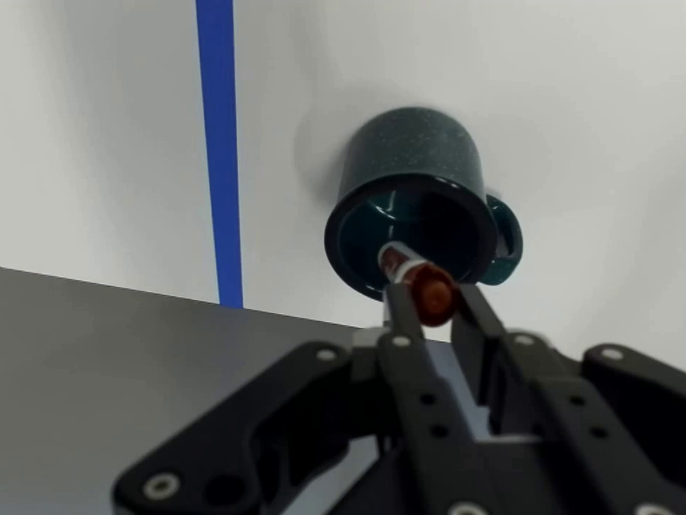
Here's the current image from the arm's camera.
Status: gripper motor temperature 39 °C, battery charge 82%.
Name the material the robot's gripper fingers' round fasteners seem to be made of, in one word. Metal
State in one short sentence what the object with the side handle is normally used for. It is normally used for drinking beverages.
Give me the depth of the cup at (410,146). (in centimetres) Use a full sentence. The estimated depth of the cup at (410,146) from the camera is 30.6 centimetres.
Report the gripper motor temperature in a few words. 39 °C
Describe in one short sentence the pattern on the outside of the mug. It has small, light speckles scattered over a dark surface.
